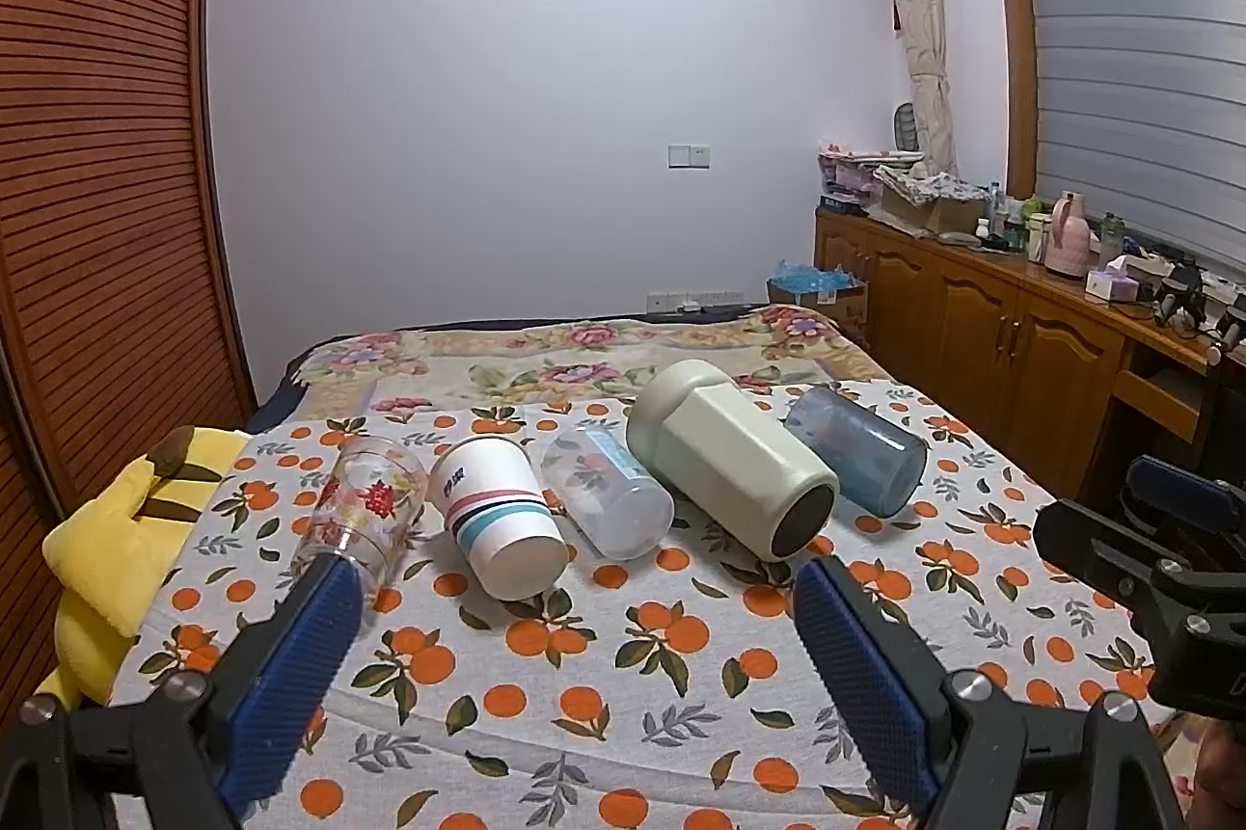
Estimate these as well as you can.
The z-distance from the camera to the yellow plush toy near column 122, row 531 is 451 mm.
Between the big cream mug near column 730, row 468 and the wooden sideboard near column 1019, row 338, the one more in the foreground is the big cream mug.
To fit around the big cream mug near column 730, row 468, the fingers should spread 72 mm.
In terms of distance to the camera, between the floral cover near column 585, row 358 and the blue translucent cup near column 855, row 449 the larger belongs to the floral cover.
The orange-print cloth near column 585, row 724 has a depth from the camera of 247 mm.
